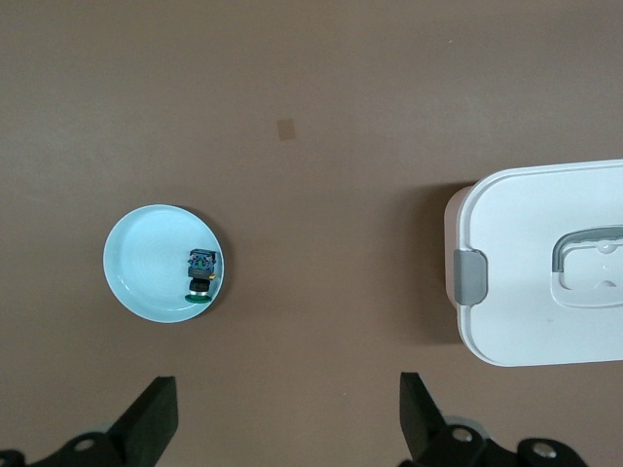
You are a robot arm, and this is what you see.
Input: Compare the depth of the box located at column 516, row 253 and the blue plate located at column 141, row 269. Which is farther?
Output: The blue plate.
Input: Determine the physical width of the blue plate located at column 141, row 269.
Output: 18.3 centimetres.
